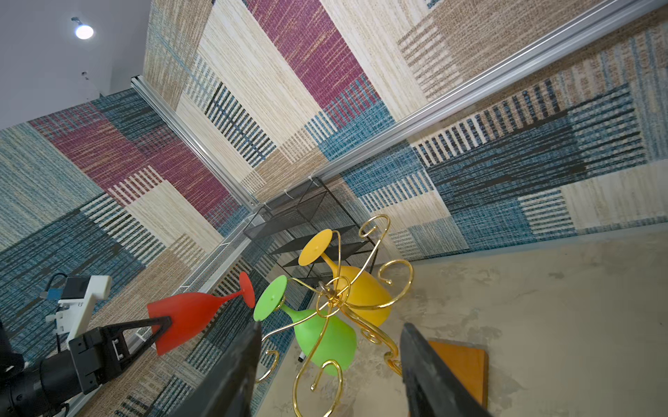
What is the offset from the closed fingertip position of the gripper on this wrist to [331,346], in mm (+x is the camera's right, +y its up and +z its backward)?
(3, -162, -283)

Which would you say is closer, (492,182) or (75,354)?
(75,354)

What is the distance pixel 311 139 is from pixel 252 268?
521 millimetres

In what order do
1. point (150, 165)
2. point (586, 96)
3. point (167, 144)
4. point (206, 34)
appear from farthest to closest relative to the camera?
point (167, 144) → point (150, 165) → point (206, 34) → point (586, 96)

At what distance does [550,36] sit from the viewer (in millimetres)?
300

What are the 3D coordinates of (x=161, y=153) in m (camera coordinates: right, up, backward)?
(-0.559, 0.164, -0.779)

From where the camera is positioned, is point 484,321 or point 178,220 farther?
point 178,220

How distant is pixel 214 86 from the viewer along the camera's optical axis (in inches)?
25.89

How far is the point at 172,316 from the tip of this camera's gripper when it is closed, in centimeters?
41.2

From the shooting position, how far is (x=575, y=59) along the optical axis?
35.8 cm

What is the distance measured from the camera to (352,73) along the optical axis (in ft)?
1.61

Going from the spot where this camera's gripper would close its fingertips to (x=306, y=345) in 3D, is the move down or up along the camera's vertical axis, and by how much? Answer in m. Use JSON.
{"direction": "down", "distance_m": 0.160}

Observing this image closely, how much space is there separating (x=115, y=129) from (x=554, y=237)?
1198mm

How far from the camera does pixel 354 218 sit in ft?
2.53

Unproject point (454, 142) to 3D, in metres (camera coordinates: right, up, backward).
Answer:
(0.267, 0.127, -0.504)

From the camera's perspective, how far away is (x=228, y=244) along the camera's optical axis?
776 millimetres

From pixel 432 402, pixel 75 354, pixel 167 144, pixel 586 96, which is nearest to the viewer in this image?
pixel 432 402

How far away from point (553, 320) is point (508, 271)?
11.9cm

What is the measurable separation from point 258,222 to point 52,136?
22.37 inches

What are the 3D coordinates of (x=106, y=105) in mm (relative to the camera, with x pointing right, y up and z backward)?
(-675, 283, -706)

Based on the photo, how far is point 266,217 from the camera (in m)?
0.86

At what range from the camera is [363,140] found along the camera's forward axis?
0.58m

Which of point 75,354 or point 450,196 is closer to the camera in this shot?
point 75,354

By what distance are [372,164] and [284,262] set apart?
0.58 m

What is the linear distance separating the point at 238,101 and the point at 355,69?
353 millimetres

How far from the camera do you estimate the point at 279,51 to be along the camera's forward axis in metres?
0.52

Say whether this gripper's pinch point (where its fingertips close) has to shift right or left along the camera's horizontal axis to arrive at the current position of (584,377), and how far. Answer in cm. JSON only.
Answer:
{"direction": "right", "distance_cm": 37.1}
